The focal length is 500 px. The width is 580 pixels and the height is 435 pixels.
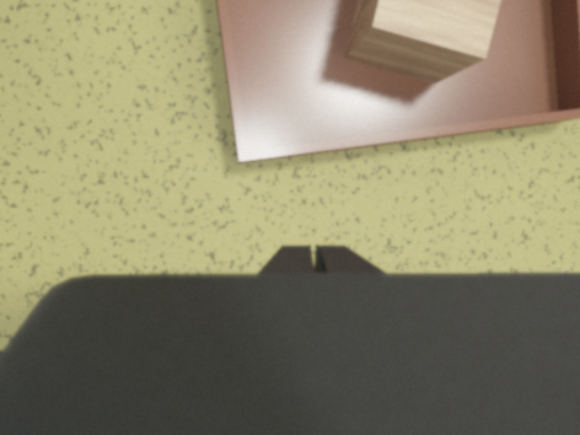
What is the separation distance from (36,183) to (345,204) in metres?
0.118

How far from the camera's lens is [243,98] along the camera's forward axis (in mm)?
188

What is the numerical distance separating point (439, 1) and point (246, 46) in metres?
0.069

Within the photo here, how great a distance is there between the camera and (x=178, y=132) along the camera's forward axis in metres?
0.189

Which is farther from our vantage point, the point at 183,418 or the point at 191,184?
the point at 191,184

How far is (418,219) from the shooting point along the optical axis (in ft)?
0.665

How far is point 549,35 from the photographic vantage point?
202mm

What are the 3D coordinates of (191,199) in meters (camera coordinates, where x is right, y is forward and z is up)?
(-0.038, 0.191, 0.007)

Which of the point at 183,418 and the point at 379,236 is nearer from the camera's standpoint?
the point at 183,418

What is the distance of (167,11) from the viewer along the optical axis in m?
0.186

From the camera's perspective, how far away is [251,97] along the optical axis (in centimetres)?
18.9

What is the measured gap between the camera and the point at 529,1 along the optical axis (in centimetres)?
20.0

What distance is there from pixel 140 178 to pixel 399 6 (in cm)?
10.8

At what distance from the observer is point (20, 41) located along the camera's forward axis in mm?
180

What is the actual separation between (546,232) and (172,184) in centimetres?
15.3

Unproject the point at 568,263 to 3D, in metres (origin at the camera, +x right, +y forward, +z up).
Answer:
(0.115, 0.212, -0.019)
